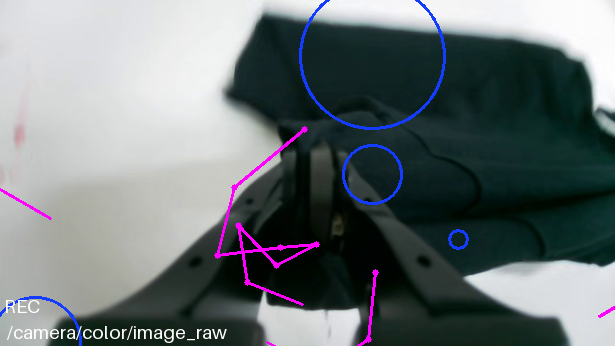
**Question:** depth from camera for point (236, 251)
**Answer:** 0.071 m

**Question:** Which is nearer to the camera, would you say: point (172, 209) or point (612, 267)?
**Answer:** point (172, 209)

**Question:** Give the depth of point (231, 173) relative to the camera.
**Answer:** 0.233 m

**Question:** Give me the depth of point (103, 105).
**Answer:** 0.228 m

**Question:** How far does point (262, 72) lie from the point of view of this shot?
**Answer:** 0.245 m

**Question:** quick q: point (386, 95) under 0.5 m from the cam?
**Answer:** yes

